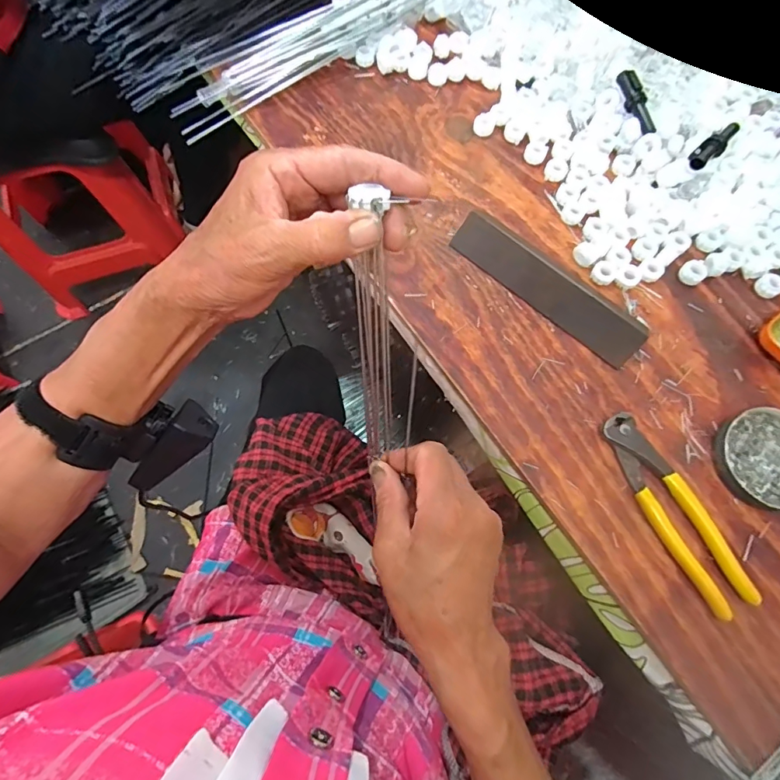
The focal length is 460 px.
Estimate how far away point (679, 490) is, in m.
0.365
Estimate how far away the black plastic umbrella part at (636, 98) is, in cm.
46.7
